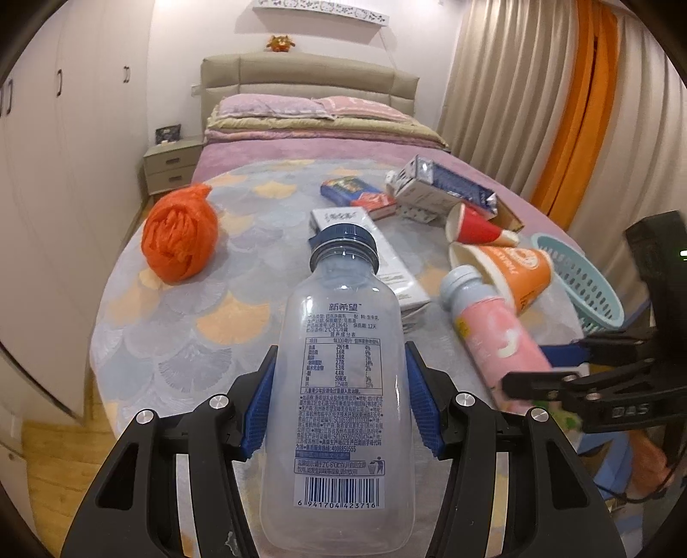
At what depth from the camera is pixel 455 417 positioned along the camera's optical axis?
7.1 cm

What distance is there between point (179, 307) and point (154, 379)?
2.60 inches

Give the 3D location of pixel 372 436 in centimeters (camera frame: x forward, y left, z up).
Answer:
(7.7, -0.9, -5.0)

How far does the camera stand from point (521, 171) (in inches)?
64.16

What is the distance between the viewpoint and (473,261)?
21.4 centimetres

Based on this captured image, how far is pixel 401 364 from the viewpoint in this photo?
0.100 meters

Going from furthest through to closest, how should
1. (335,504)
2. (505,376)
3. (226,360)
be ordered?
(226,360) > (505,376) > (335,504)

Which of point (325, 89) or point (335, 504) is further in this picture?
point (325, 89)

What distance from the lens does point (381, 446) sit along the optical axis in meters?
0.076

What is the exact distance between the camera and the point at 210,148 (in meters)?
1.128

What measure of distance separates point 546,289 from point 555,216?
1.835m

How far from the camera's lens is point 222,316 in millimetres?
187

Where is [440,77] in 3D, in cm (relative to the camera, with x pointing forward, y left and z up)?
(198.3, -100.1, 216.1)

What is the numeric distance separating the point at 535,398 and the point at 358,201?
0.925ft

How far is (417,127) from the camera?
168.0 centimetres

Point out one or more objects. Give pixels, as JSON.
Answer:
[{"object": "clear bottle", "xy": [339, 386]}]

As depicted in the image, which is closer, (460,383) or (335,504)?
(335,504)

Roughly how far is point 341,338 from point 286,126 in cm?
158.1
